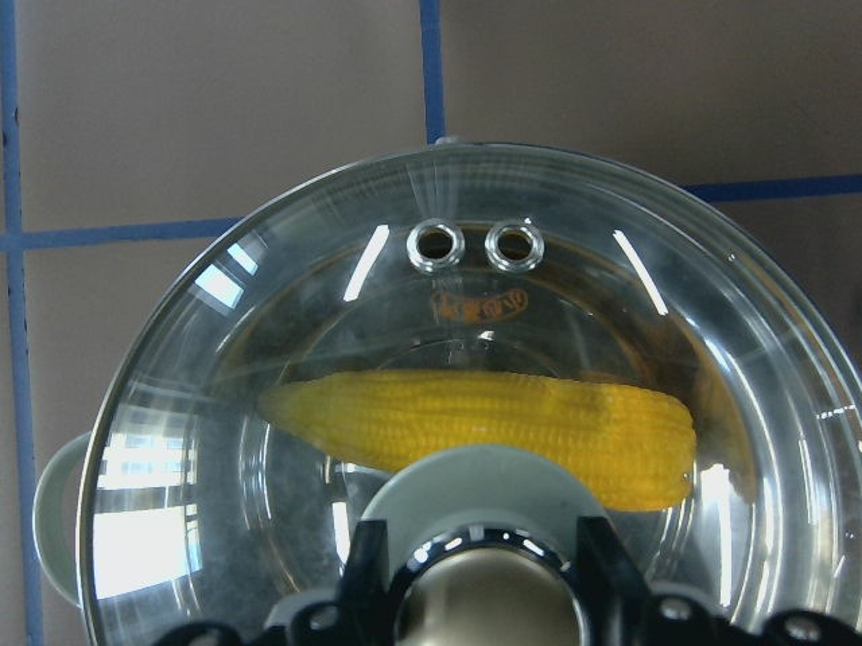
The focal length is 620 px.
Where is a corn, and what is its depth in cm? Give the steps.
Location: (624, 438)
Opposite edges: (270, 388), (693, 459)
Apparent size = √((693 - 270)² + (459 - 388)²) = 429 px
Real size ≈ 16.8 cm
Depth = focal length × real size / apparent size = 620 × 16.8 / 429 = 24.3 cm
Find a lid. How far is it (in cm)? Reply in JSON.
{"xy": [450, 256], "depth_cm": 23.2}
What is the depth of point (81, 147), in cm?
35.3
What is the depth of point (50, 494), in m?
0.226
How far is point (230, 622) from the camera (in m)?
0.226
